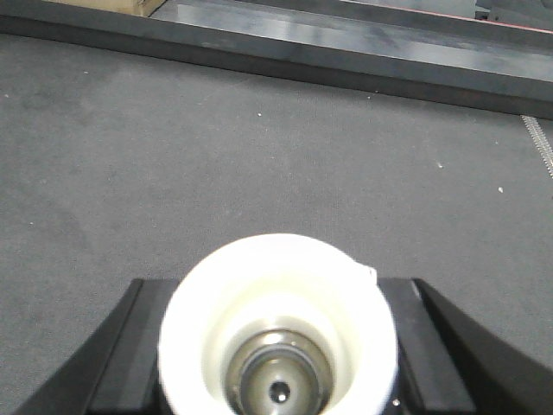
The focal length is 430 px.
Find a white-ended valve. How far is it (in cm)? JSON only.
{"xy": [277, 326], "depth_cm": 10.4}
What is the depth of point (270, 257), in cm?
10.6
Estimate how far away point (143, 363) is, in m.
0.085
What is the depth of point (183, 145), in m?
0.667
